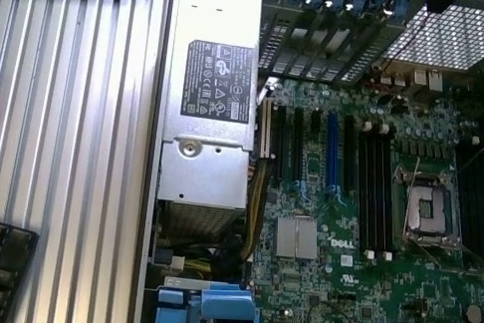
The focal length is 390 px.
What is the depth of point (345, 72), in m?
0.450
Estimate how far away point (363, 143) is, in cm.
45.5
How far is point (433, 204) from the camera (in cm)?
44.8
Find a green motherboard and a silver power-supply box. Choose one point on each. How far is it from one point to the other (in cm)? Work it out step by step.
Green motherboard: at (415, 283), depth: about 42.6 cm
Silver power-supply box: at (207, 111), depth: about 28.5 cm
Offset across the image: about 27.9 cm
Depth offset = 42.6 - 28.5 = 14.1 cm
Distance = sqrt(offset across the image^2 + depth offset^2) = sqrt(27.9^2 + 14.1^2) = 31.3 cm
